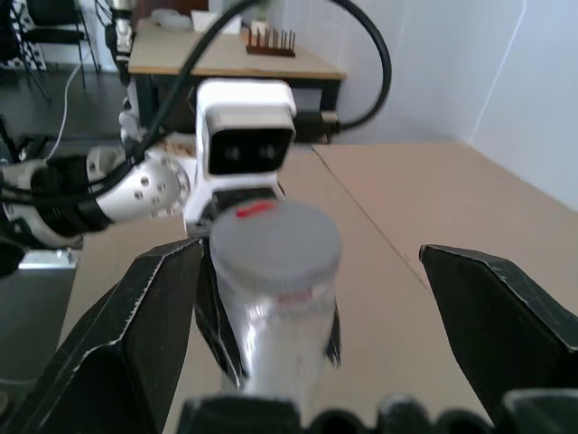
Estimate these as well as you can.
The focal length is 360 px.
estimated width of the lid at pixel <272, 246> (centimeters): 5
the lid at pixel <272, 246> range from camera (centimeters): 13
